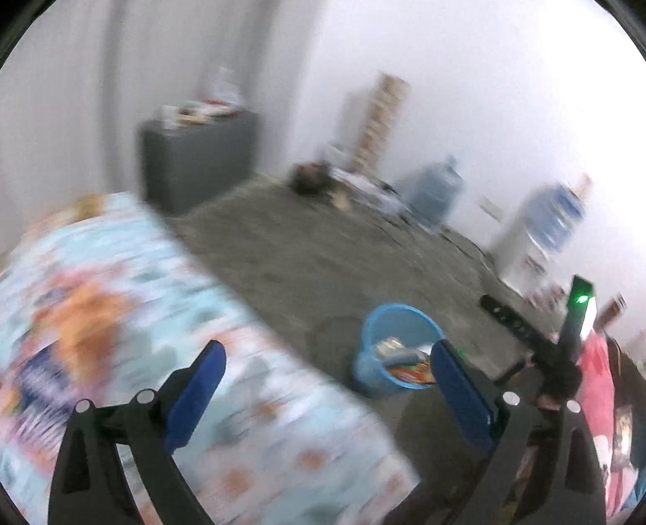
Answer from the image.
distance camera the point at 332,191
Answer in mm.
Maybe 1466 millimeters.
Find the distance between the point at 332,191 and the soft floral bedsheet @ 137,327. Answer in mm.
Roughly 1373 millimeters in a straight line.
Is the point at 500,275 more remote from the camera than the soft floral bedsheet @ 137,327?
yes
Which sits further from the lens, the point at 449,380 or the point at 260,467?
The point at 260,467 lies farther out.
